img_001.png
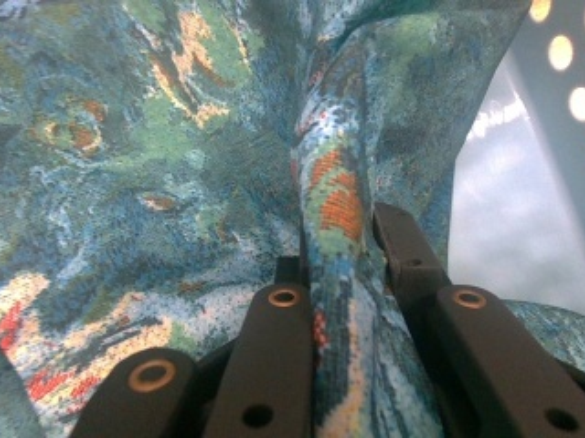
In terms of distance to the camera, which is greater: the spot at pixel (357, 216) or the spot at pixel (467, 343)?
Of the spot at pixel (357, 216) and the spot at pixel (467, 343), the one farther from the camera is the spot at pixel (357, 216).
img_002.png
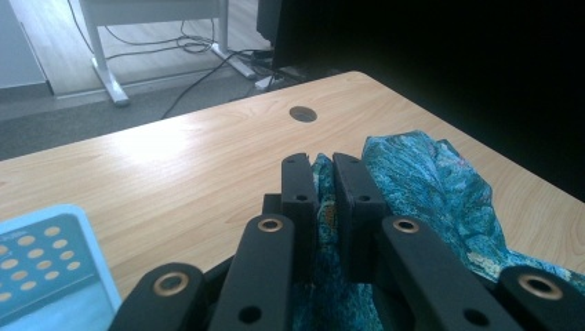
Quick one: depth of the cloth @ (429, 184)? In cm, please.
The distance from the camera to the cloth @ (429, 184) is 13.9cm.
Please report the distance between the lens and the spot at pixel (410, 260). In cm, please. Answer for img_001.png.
In camera coordinates, the spot at pixel (410, 260) has a depth of 8.2cm.
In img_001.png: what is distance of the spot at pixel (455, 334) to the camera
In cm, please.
The range from the camera to the spot at pixel (455, 334) is 6.3cm.
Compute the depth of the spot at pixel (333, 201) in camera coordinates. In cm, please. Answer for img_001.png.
Looking through the camera, the spot at pixel (333, 201) is about 8.1cm away.
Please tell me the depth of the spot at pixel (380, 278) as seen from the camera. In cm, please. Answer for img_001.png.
Seen from the camera, the spot at pixel (380, 278) lies at a depth of 8.0cm.
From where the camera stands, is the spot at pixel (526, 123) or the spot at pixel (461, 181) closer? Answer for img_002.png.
The spot at pixel (526, 123) and the spot at pixel (461, 181) differ in depth, and the closer of them is the spot at pixel (461, 181).
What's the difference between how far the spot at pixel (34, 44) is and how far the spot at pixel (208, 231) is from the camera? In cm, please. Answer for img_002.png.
The front-to-back separation from the spot at pixel (208, 231) back to the spot at pixel (34, 44) is 145.9cm.
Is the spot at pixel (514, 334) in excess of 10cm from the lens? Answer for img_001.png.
No.
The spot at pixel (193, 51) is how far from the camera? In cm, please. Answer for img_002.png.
The spot at pixel (193, 51) sits 205.2cm from the camera.
